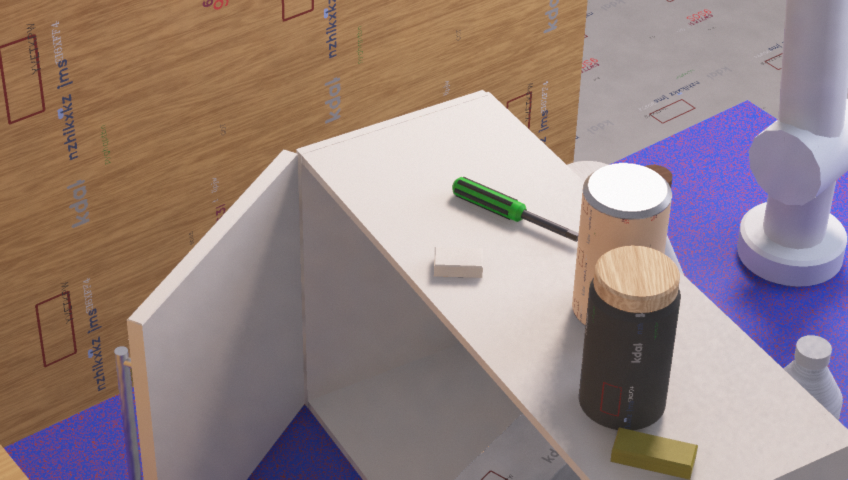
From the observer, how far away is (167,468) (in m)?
1.55

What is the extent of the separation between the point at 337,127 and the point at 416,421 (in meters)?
0.58

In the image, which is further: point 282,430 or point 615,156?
point 615,156

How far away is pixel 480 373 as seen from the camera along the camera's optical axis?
5.997ft

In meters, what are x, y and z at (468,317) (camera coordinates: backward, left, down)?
(-1.447, -0.035, 0.060)

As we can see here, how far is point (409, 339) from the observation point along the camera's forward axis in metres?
1.82

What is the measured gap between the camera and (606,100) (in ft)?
11.76

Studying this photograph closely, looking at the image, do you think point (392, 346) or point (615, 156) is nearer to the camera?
point (392, 346)

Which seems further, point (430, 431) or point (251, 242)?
point (430, 431)

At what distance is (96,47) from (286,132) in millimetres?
312

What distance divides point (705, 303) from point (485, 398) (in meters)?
0.39

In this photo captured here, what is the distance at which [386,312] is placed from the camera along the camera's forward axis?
1.78 m

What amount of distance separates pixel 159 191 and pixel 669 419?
36.14 inches

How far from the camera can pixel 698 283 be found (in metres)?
1.96

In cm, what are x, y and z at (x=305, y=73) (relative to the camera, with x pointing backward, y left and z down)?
(-217.1, 13.8, -19.4)

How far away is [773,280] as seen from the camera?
195.2cm

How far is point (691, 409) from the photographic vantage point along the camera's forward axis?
137.2 centimetres
